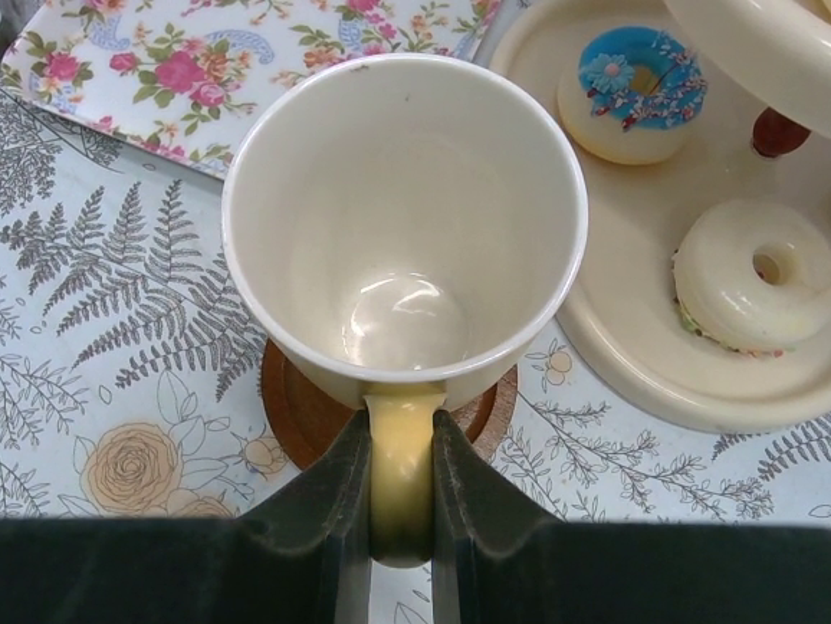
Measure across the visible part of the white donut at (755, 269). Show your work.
Actual size ≈ 6.7 cm
Edge pixels: (756, 202), (756, 354)
Size in pixels = 354 - 202 = 152 px
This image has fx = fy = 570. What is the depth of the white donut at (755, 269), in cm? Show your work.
Distance = focal length * actual size / size in pixels = 570 * 6.7 / 152 = 25.1 cm
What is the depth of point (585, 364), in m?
0.258
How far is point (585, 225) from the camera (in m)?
0.124
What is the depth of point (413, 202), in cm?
16.9
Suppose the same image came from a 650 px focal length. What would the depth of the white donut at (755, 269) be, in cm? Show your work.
Distance = focal length * actual size / size in pixels = 650 * 6.7 / 152 = 28.7 cm
